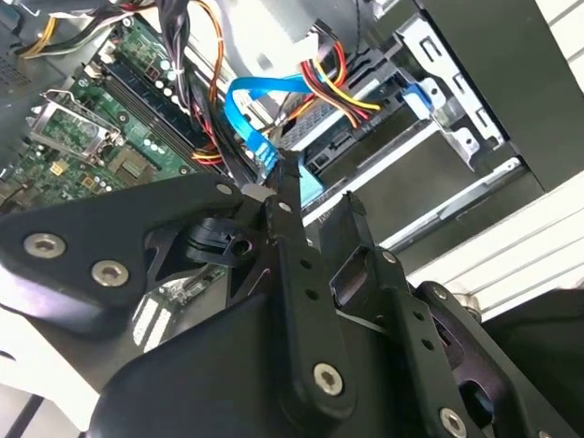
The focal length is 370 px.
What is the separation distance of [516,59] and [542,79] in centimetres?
1.7

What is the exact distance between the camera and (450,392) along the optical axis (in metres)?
0.073

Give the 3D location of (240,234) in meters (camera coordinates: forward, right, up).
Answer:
(0.104, -0.014, -0.004)

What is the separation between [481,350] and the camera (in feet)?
0.319

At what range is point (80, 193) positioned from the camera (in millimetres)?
397

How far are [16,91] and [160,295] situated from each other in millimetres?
279

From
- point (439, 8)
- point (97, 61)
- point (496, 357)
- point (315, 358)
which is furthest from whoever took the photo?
point (97, 61)

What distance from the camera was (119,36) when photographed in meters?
0.309

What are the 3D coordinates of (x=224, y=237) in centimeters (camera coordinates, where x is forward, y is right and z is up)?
(10.3, -1.9, -0.5)

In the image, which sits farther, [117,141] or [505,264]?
[505,264]

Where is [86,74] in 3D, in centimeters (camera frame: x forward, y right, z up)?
(32.8, -18.4, 12.9)

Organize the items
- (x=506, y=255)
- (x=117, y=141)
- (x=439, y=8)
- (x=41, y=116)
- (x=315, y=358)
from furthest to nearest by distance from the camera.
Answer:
(x=506, y=255) → (x=117, y=141) → (x=41, y=116) → (x=439, y=8) → (x=315, y=358)

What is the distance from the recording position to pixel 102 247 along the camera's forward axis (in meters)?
0.070

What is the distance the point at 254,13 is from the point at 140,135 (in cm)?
15.5

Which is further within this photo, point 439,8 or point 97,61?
point 97,61

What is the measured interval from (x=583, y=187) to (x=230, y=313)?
454 mm

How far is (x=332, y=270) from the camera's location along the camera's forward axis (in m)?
0.128

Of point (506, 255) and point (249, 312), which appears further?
point (506, 255)

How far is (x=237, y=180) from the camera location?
29.7cm

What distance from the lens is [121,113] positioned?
349mm

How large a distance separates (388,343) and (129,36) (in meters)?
0.333

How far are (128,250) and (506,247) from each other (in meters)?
0.465

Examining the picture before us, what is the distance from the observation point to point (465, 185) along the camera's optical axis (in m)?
0.219
